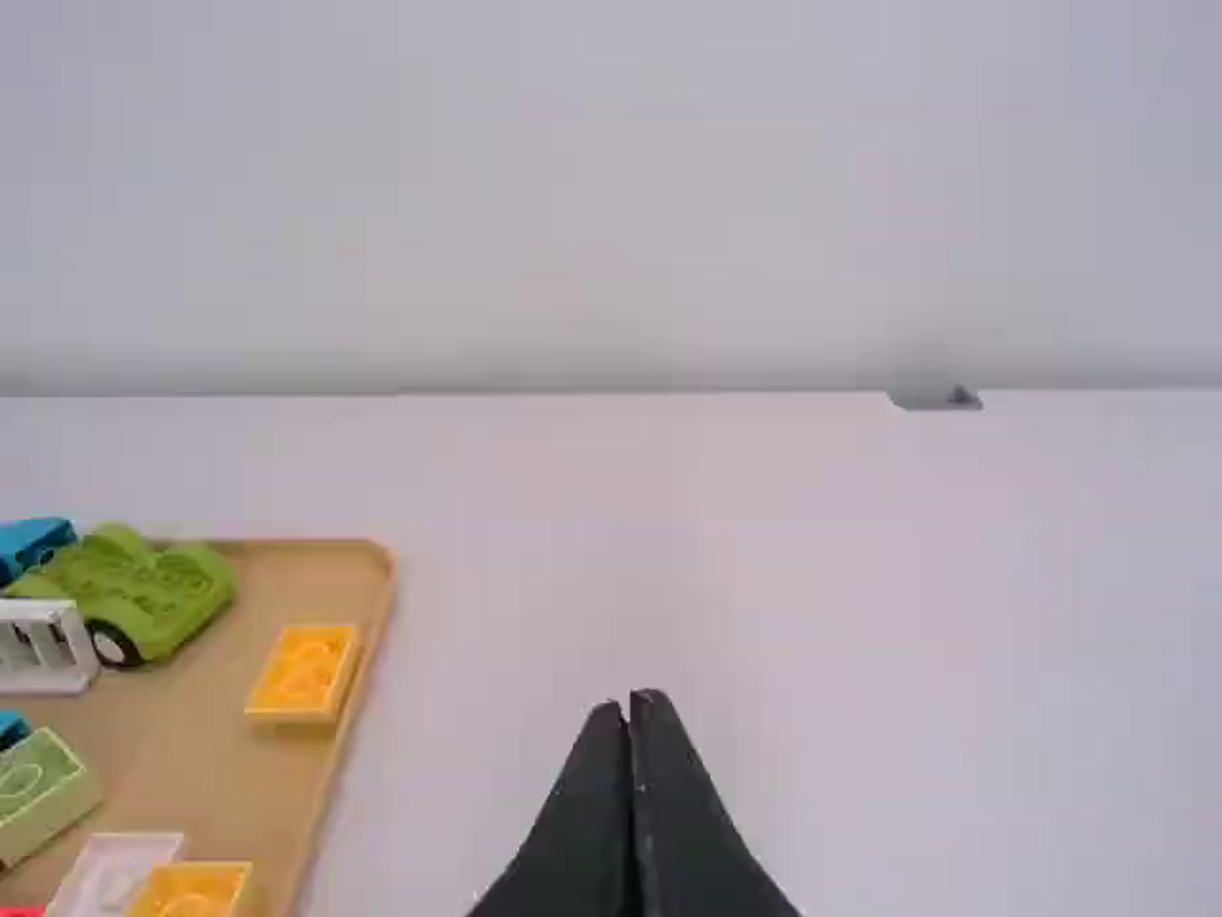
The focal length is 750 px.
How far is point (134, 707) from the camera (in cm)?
31.5
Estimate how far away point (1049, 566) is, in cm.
40.2
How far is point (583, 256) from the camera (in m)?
0.54
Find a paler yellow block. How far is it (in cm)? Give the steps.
Location: (193, 887)
Endpoints: (140, 889), (251, 889)
Apparent size = 251 - 140 = 111 px
Real size ≈ 3.4 cm
Depth = focal length * real size / apparent size = 750 * 3.4 / 111 = 23.0 cm
